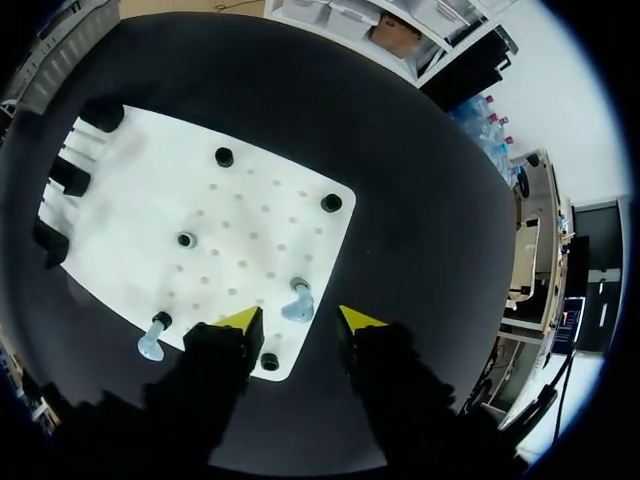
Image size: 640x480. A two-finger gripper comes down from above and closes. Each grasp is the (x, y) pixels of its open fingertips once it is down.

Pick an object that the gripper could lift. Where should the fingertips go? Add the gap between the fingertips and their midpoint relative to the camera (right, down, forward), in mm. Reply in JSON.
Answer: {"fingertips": [[269, 283], [319, 308]], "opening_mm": 38, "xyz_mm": [-8, 41, 134]}

